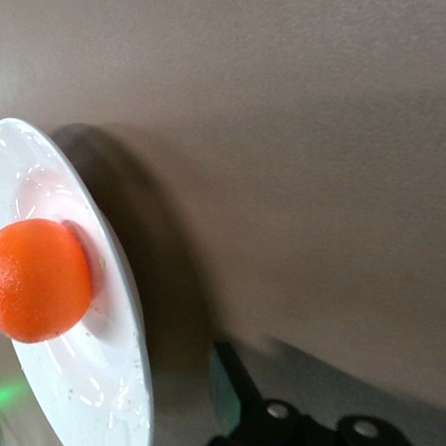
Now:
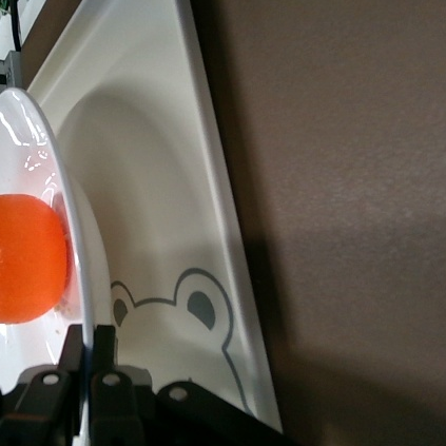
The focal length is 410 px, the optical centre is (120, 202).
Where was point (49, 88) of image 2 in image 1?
out of view
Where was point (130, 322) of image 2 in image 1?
out of view
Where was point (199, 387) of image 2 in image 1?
on the gripper
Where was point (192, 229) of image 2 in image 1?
out of view
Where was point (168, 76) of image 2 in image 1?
out of view
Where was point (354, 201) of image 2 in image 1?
out of view
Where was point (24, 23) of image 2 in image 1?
out of view
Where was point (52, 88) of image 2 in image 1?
out of view
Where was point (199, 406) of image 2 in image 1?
on the gripper
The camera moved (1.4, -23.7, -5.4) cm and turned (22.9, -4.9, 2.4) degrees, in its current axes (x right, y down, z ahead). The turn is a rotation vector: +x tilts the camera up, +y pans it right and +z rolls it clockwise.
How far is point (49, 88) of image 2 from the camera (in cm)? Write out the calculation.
Same point in image 1: out of view, so can't triangulate
Depth by eye ≈ 30.0 cm
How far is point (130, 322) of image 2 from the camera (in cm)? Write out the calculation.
Same point in image 1: out of view, so can't triangulate
Depth by eye ≈ 22.0 cm
